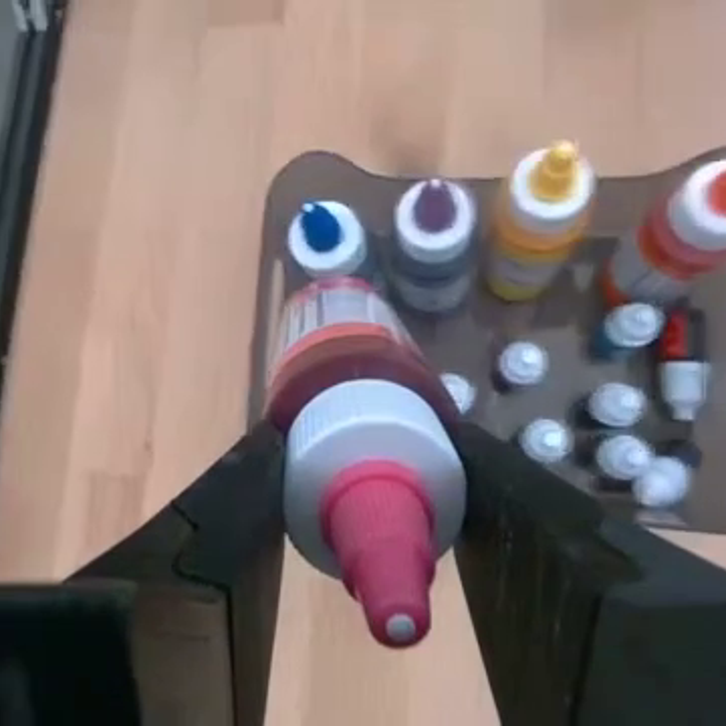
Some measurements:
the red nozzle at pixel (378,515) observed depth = 8 cm.
